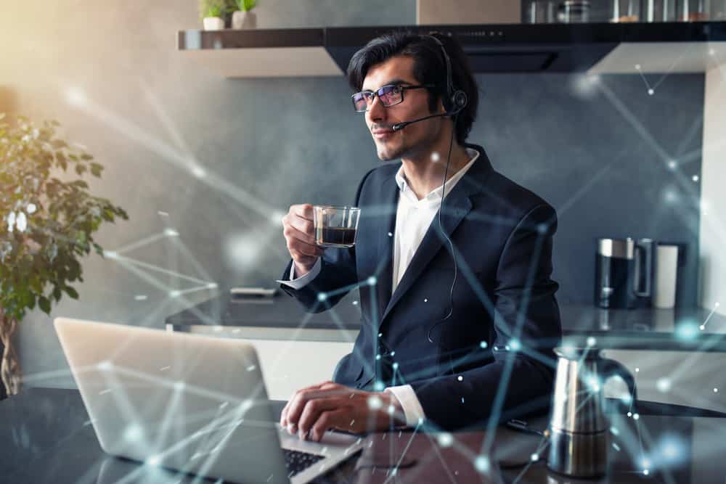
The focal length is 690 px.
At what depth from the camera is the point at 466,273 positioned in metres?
1.62

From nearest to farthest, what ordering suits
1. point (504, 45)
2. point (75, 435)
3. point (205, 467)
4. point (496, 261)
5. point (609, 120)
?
point (205, 467) → point (75, 435) → point (496, 261) → point (504, 45) → point (609, 120)

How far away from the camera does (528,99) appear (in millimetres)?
2850

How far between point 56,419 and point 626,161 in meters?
2.36

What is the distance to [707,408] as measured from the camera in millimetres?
2309

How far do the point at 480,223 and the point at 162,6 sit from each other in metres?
2.02

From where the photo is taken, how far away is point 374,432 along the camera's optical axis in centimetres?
118

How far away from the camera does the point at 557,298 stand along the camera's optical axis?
2883 mm

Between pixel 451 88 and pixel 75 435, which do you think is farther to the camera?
pixel 451 88

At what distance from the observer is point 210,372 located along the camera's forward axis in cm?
88

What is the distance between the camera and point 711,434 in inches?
47.3

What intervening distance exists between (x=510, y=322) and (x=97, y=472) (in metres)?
0.86

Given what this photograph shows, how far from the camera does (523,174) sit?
288 centimetres

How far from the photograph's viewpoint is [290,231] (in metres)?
1.53

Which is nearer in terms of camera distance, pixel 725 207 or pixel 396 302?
pixel 396 302

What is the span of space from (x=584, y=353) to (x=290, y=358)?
5.03 ft

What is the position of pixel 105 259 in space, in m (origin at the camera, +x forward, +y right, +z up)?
(3.11, -1.16, -0.08)

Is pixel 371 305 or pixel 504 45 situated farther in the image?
pixel 504 45

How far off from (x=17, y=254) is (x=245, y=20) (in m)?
1.18

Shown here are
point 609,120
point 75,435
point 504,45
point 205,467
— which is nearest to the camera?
point 205,467

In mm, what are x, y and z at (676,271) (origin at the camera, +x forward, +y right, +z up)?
(2695, 1228, -114)

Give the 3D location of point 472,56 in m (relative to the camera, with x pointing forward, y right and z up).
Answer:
(2.49, 0.40, 0.67)

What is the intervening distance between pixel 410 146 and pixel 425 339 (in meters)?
0.48
